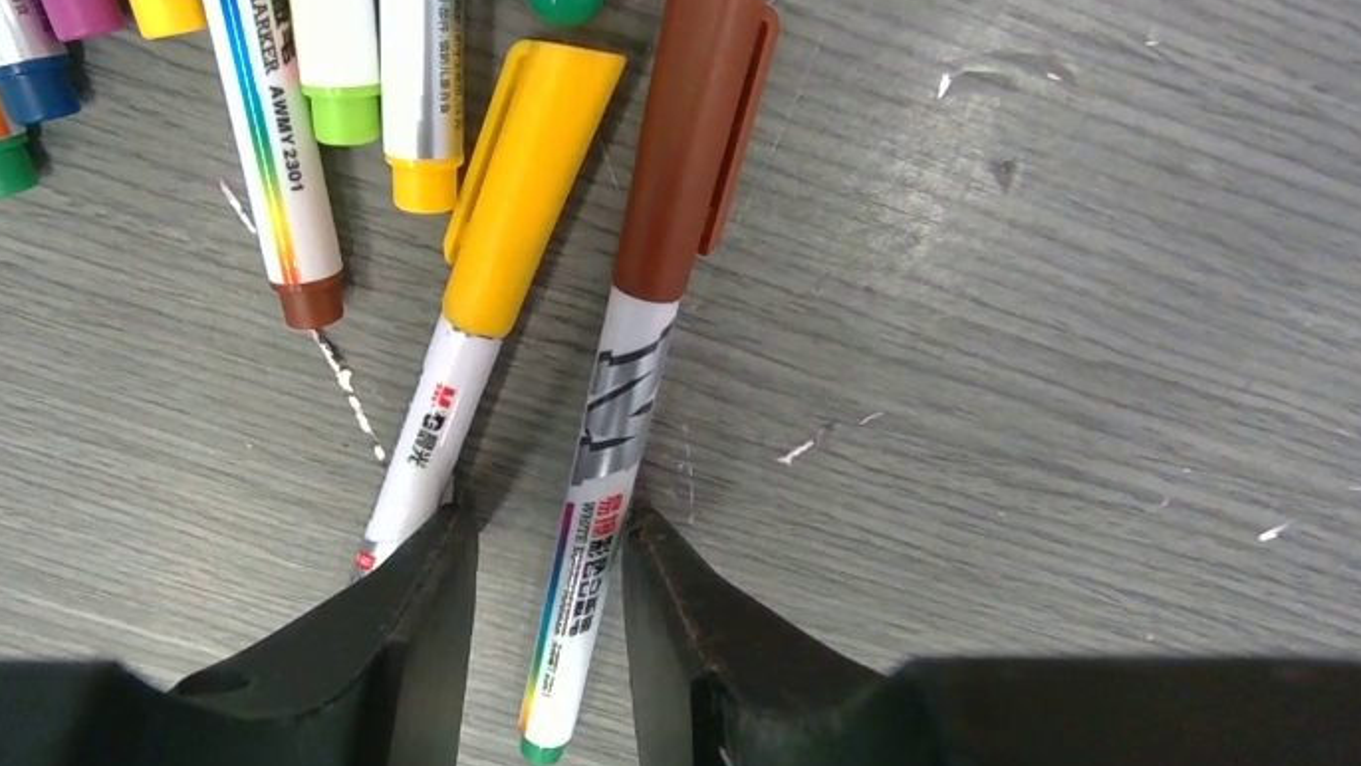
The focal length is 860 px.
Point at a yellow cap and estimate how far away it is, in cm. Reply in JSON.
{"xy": [556, 84], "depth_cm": 10.6}
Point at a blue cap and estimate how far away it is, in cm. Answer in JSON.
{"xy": [30, 84], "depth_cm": 11.4}
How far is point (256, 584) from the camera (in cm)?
16.5
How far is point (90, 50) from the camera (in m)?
0.119
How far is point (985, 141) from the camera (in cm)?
11.5
